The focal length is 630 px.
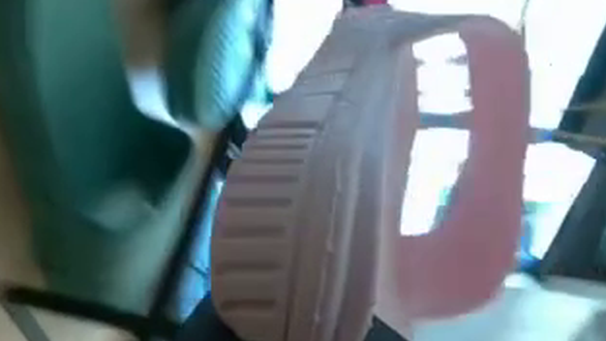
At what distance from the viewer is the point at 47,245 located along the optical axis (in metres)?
0.320

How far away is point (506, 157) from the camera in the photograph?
0.164 meters

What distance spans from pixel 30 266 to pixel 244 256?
0.919 feet

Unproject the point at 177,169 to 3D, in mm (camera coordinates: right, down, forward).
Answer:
(-75, 0, 366)

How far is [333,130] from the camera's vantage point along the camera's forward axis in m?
0.095

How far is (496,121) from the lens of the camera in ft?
0.534

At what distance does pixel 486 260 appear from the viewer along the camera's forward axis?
0.162 m

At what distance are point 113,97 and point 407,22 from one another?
0.251m

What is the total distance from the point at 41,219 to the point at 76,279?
0.041 m

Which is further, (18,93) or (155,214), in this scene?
(155,214)

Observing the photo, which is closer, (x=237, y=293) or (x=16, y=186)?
(x=237, y=293)

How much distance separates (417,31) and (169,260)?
0.477m

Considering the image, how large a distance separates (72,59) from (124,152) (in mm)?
83

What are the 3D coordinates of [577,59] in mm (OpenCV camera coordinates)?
(1461, -590, 3639)

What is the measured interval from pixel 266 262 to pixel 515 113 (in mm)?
99

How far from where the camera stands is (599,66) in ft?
11.995

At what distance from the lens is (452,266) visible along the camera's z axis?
0.160m

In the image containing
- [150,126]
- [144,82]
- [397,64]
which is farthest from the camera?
[144,82]

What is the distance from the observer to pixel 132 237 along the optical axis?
32.1 cm

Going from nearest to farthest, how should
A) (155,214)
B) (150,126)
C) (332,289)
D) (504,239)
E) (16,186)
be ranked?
(332,289) < (504,239) < (16,186) < (155,214) < (150,126)

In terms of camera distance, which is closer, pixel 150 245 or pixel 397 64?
pixel 397 64

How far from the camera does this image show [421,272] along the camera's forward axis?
157mm

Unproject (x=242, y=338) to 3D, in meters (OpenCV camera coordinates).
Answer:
(-0.008, 0.023, 0.084)
